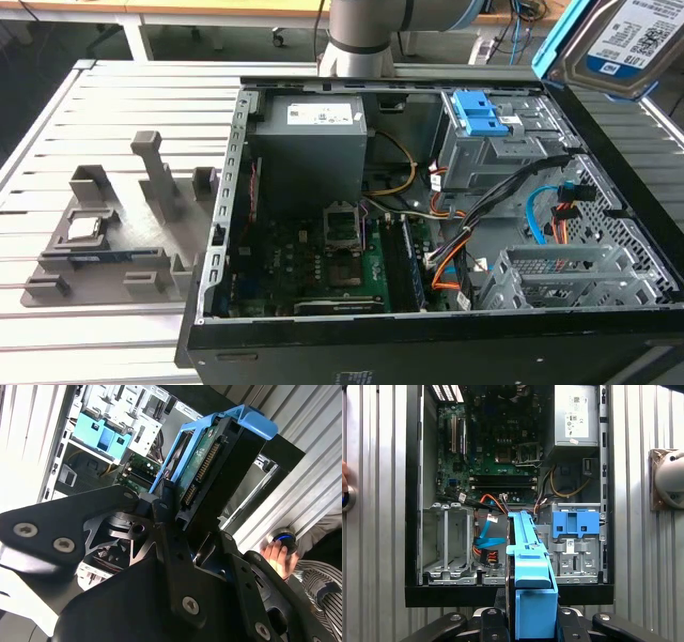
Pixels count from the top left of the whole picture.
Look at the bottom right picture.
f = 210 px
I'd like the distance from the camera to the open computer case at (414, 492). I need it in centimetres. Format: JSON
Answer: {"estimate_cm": 35.6}
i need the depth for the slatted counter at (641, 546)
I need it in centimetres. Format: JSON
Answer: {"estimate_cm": 54.6}
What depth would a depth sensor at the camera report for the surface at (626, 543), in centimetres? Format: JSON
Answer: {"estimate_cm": 54.5}
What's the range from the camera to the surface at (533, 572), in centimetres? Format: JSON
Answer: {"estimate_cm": 10.4}
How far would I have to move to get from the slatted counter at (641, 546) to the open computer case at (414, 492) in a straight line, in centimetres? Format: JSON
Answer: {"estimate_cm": 54.9}
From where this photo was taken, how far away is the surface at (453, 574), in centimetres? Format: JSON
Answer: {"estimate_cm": 37.0}
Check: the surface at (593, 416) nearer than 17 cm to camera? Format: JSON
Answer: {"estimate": false}
